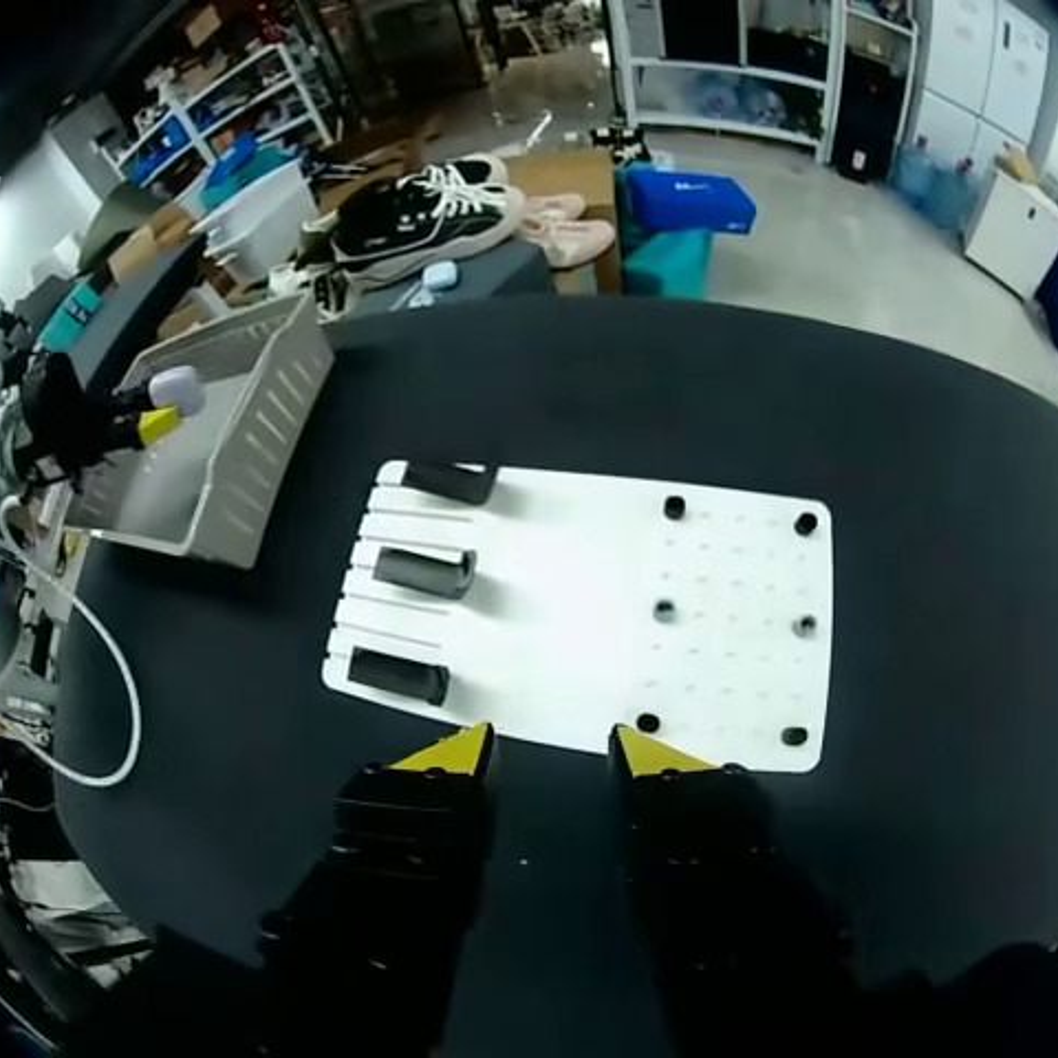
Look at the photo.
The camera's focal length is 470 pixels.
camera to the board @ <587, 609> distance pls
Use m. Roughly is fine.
Somewhere near 0.25 m.

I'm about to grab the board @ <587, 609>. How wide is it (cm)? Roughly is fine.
I'd put it at 16 cm.

